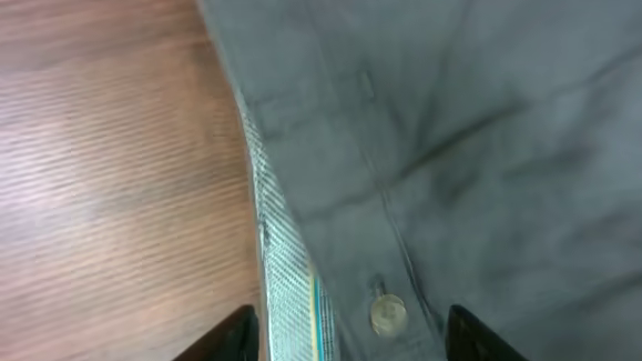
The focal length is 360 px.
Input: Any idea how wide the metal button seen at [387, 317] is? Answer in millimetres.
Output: 17 millimetres
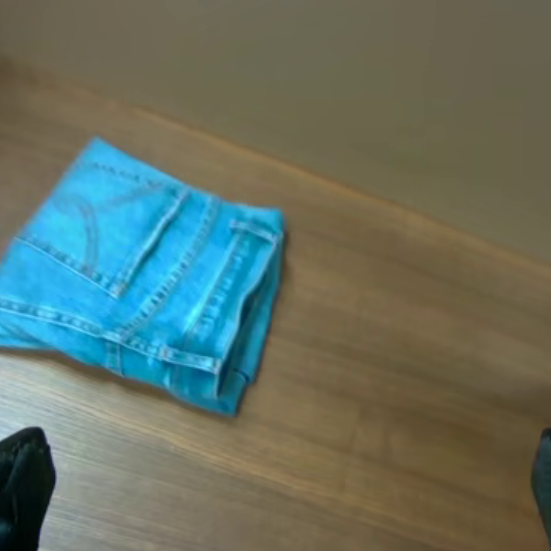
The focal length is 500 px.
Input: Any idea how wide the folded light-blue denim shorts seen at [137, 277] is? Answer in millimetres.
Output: 245 millimetres
